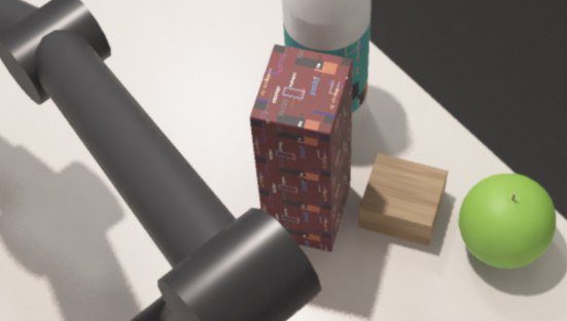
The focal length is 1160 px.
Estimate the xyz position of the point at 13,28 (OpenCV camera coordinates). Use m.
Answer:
(-0.211, -0.103, 0.901)

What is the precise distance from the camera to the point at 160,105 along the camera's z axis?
114.3 cm

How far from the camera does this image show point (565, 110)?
156.4 centimetres

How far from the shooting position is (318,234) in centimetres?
102.8

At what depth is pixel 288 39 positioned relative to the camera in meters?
1.00

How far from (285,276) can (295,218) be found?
0.38 metres

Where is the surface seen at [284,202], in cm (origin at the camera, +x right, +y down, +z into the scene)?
(0.1, 3.6, 99.3)

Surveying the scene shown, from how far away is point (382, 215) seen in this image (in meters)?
1.03

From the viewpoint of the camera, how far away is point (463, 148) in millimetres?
1104

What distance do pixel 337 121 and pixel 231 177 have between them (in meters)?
0.23

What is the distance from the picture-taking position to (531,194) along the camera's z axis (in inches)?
39.00

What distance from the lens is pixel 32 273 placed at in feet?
3.46

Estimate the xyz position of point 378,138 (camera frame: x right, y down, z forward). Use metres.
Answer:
(0.091, -0.021, 1.113)

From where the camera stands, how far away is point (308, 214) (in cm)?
100.1
